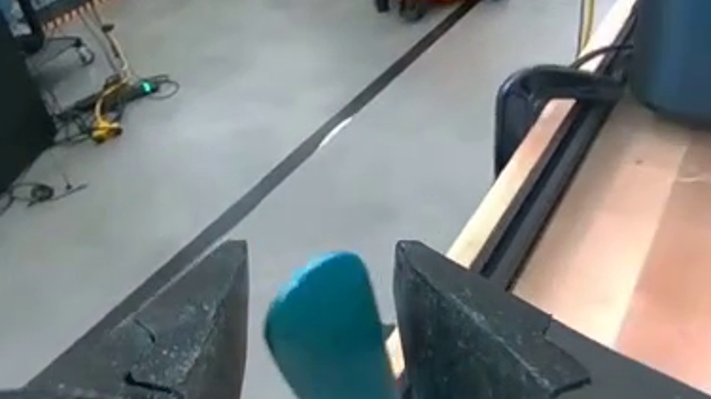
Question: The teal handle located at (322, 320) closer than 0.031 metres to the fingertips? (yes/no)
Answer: yes

